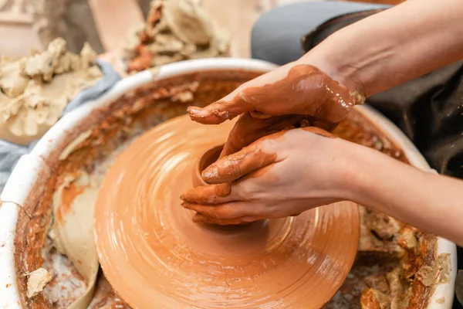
[INFO] the dried clay chunk @ (37, 282) range from camera (centimetres): 54.1
[INFO] depth to the point at (59, 122) (centimetres): 64.0
[INFO] farther item, the point at (117, 106) vs the point at (348, 191): point at (117, 106)
[INFO] depth at the point at (456, 31) (centimetres): 50.2
[INFO] 3D distance between the dried clay chunk @ (37, 282) and the point at (59, 122) (centimetres): 19.1
